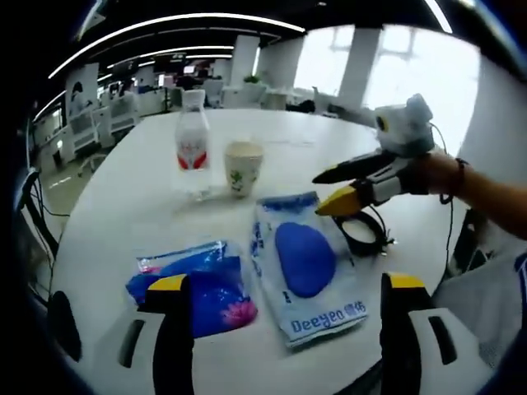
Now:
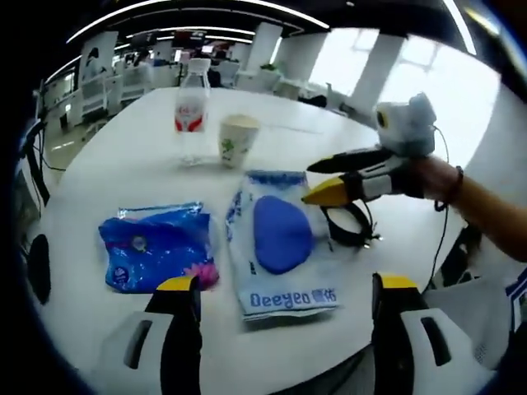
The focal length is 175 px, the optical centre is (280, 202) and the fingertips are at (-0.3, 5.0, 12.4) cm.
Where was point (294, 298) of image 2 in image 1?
[330, 317]
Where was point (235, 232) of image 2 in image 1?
[262, 265]
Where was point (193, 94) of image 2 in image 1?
[194, 130]
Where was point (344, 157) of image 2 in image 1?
[348, 165]
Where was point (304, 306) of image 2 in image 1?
[339, 322]
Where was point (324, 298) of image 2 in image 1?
[355, 310]
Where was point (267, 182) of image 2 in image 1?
[281, 208]
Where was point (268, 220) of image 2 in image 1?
[291, 247]
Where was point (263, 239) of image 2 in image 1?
[291, 266]
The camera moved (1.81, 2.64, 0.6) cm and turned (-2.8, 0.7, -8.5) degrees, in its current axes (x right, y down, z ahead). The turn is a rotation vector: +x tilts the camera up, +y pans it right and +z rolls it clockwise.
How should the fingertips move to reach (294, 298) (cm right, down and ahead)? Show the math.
Match in image 1: (330, 317)
Lens distortion: too large to triangulate
Estimated depth ~ 14.6 cm
Right of the camera ~ 1.2 cm
Down from the camera ~ 8.9 cm
Offset = (right, down, depth) - fingertips = (1.2, 8.9, 14.6) - (-0.3, 5.0, 12.4) = (1.5, 3.9, 2.2) cm
Between the fingers? no
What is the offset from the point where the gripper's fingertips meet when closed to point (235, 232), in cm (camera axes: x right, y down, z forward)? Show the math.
Match in image 1: (262, 265)
Lens distortion: too large to triangulate
Estimated depth ~ 19.9 cm
Right of the camera ~ -5.3 cm
Down from the camera ~ 3.5 cm
Offset = (right, down, depth) - fingertips = (-5.3, 3.5, 19.9) - (-0.3, 5.0, 12.4) = (-5.0, -1.5, 7.5) cm
Between the fingers? no
